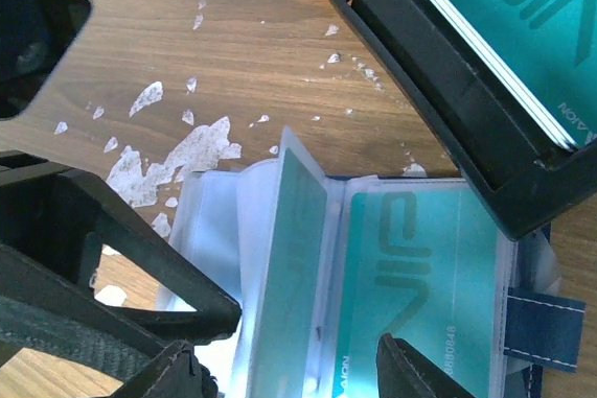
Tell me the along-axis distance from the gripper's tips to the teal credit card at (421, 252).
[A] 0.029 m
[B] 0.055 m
B
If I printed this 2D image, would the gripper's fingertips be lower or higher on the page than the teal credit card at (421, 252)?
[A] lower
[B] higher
A
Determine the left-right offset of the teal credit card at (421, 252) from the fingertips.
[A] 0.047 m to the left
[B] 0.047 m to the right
B
